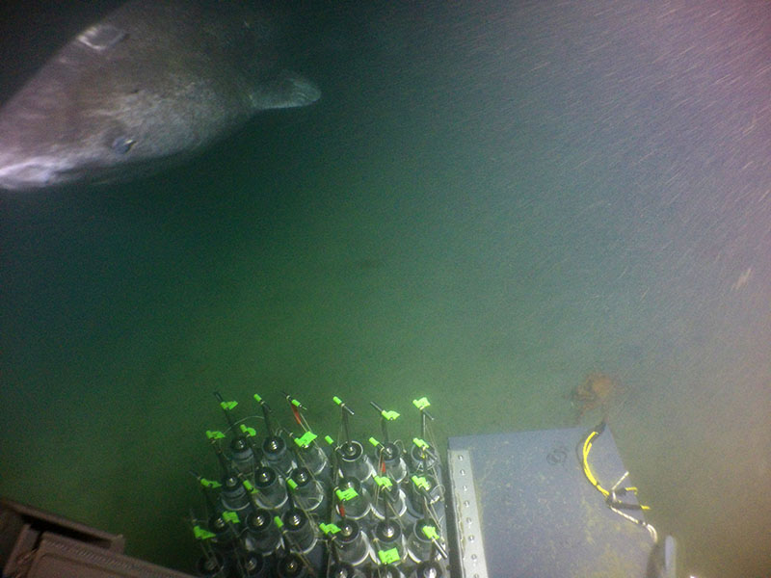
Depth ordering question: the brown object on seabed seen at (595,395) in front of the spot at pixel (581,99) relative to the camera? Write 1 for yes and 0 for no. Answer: 0
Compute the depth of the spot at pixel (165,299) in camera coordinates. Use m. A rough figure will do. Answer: 1.4 metres.
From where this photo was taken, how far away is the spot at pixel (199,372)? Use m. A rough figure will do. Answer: Its depth is about 1.7 metres.
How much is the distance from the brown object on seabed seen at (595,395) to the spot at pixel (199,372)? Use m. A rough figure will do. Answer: Estimated: 1.6 metres.
